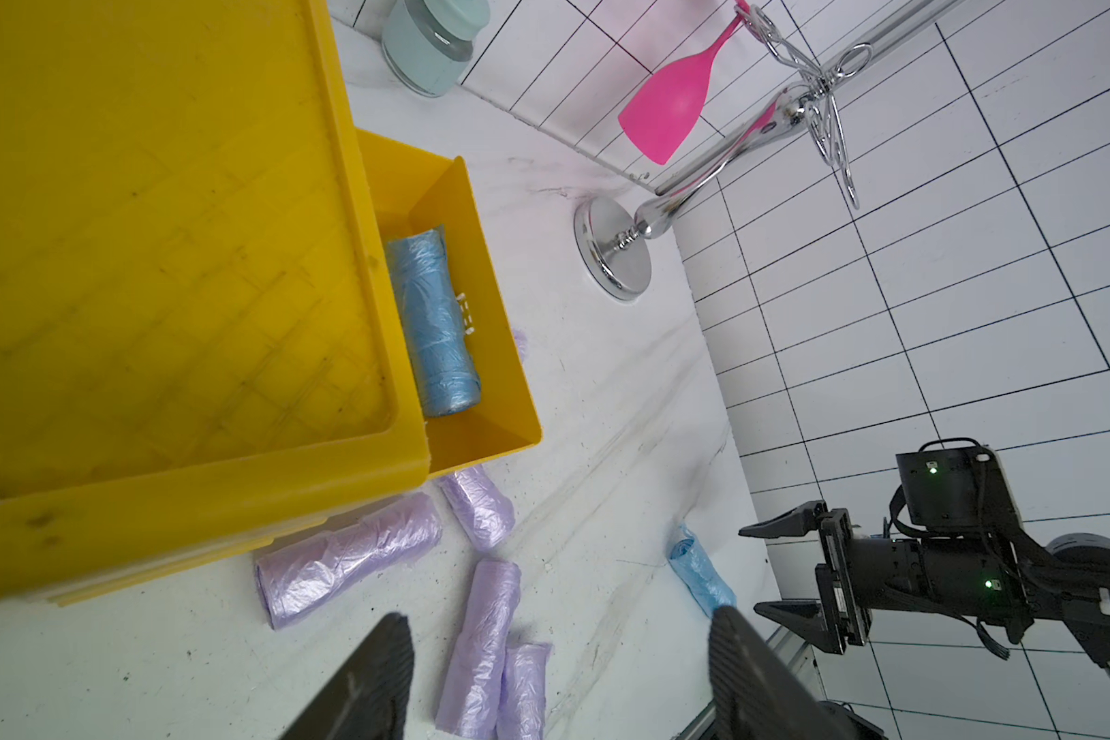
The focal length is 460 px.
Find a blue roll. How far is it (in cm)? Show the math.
Location: (448, 379)
Opposite edges: (413, 236), (455, 413)
Apparent span = √((455 - 413)² + (413 - 236)²) = 182 px
Physical span ≈ 10.8 cm
Distance = focal length × physical span / apparent span = 460 × 10.8 / 182 = 27.3 cm
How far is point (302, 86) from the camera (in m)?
0.135
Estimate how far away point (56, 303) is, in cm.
8.5
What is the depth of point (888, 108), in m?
0.672
